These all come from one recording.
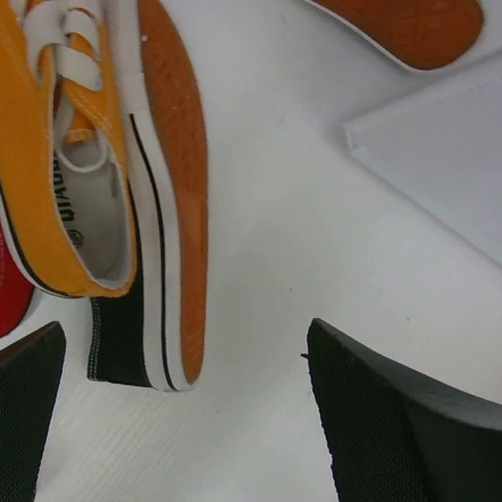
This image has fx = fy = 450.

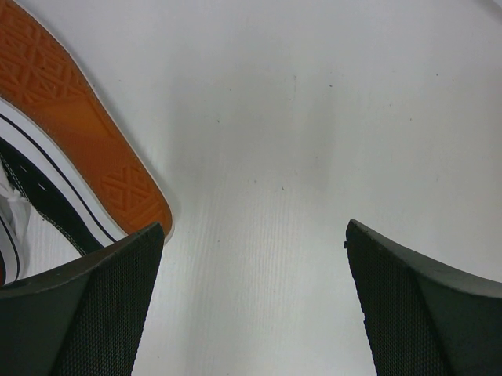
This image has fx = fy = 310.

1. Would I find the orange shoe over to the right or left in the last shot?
left
